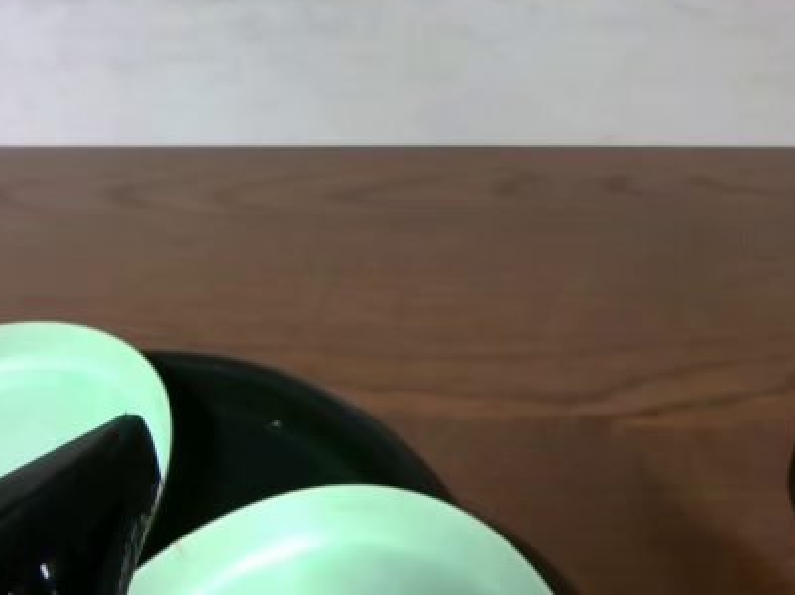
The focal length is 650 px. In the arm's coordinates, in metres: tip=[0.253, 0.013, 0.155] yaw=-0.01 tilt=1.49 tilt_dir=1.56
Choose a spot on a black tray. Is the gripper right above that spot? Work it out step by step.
Black tray: at (292, 417)
Going straight down, the gripper lands: below the picture
Gap right in the picture: about -0.093 m
Gap up in the picture: about 0.167 m
Picture right, in the arm's axes = (cos(yaw), sin(yaw)) = (cos(-0.01), sin(-0.01)) = (1.000, -0.010)
Picture up, in the arm's axes = (-sin(yaw), cos(yaw)) = (0.010, 1.000)
Move = gap right * picture right + gap up * picture up = -0.093 * (1.000, -0.010) + 0.167 * (0.010, 1.000) = (-0.091, 0.168) m
New position = tip + move = (0.253, 0.013) + (-0.091, 0.168) = (0.162, 0.181) m
Distance to move = sqrt((-0.091)^2 + 0.168^2) = 0.191 m
Lined up (within 0.02 m)? 0.191 >= 0.02, so no
